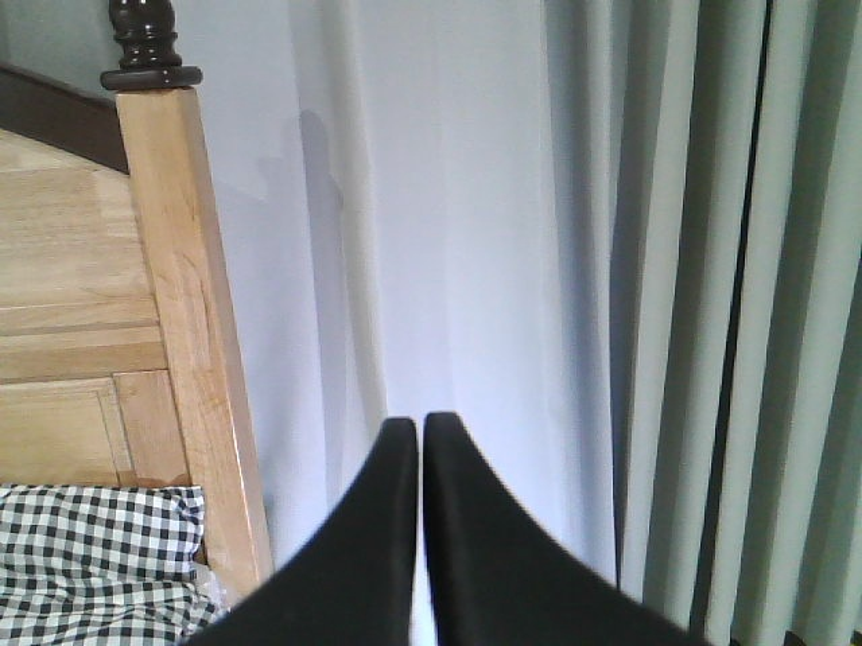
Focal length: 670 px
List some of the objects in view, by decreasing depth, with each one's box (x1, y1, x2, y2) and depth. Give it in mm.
1. white curtain: [175, 0, 862, 646], 914 mm
2. wooden bed frame: [0, 0, 272, 600], 737 mm
3. black white checkered cloth: [0, 485, 217, 646], 723 mm

